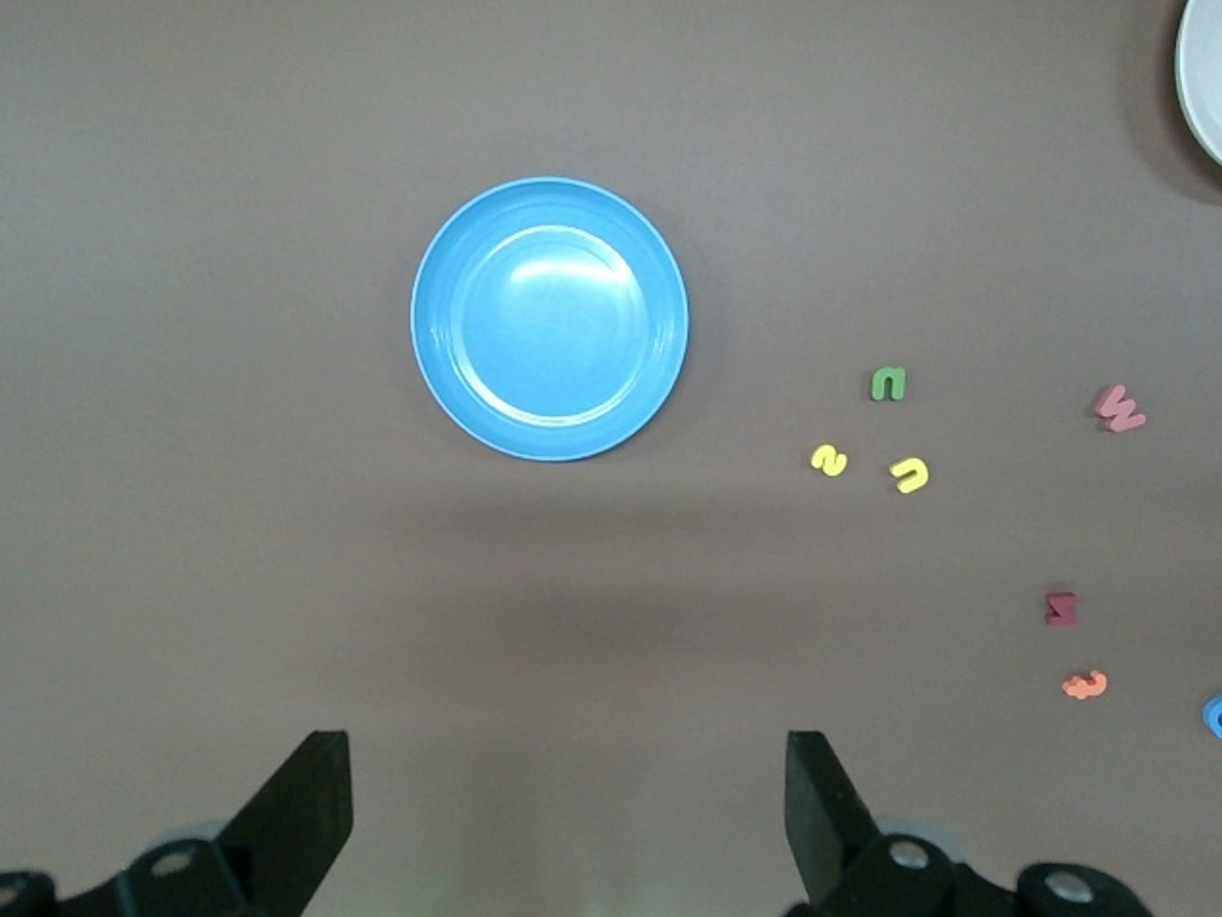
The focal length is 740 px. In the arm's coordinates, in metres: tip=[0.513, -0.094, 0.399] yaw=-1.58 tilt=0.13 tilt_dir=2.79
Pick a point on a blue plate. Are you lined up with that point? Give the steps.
Blue plate: pixel (548, 300)
Going straight down, the gripper lands at: (626, 437)
Offset right in the image ≈ -0.054 m
Offset up in the image ≈ 0.103 m
Image right, in the arm's axes = (cos(yaw), sin(yaw)) = (cos(-1.58), sin(-1.58)) = (-0.009, -1.000)
Image up, in the arm's axes = (-sin(yaw), cos(yaw)) = (1.000, -0.009)
Move = offset right × image right + offset up × image up = -0.054 × (-0.009, -1.000) + 0.103 × (1.000, -0.009) = (0.103, 0.053) m
New position = tip + move = (0.513, -0.094) + (0.103, 0.053) = (0.616, -0.041) m
Length of the move = √(0.103² + 0.053²) = 0.116 m
Lined up (within 0.02 m)? 0.116 ≥ 0.02, so no
